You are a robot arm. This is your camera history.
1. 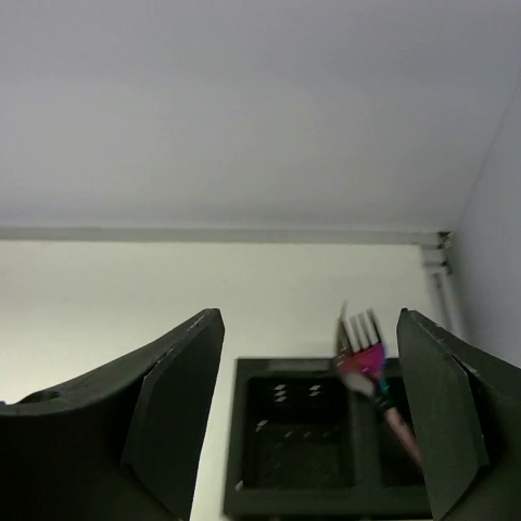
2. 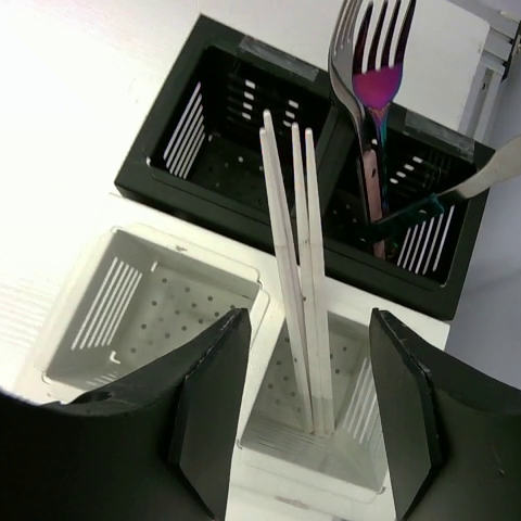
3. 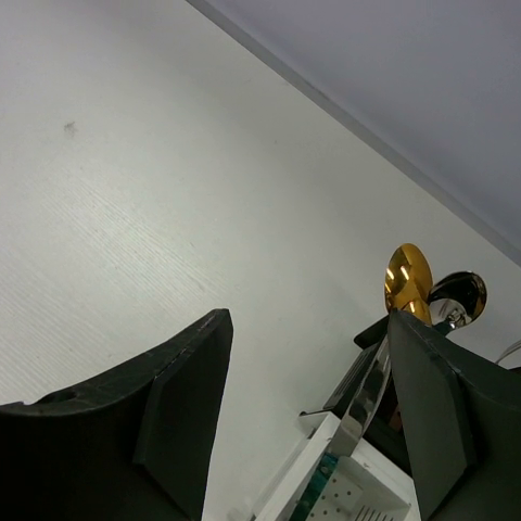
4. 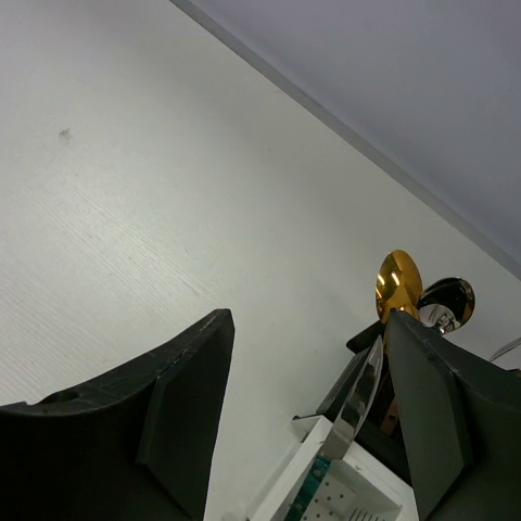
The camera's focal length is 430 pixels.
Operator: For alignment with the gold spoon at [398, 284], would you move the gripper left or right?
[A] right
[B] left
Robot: [A]
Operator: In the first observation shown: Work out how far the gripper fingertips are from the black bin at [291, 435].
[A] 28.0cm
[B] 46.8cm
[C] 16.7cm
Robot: [A]
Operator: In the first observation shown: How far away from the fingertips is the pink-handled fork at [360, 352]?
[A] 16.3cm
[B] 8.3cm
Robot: [A]
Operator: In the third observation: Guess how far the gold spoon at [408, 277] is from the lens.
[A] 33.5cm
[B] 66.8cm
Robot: [A]
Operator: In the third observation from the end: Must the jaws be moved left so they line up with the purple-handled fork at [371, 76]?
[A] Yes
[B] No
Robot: [B]
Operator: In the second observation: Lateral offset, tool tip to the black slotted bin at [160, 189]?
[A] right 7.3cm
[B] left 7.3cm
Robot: [B]
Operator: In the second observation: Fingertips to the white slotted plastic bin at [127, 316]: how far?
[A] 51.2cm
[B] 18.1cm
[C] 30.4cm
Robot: [B]
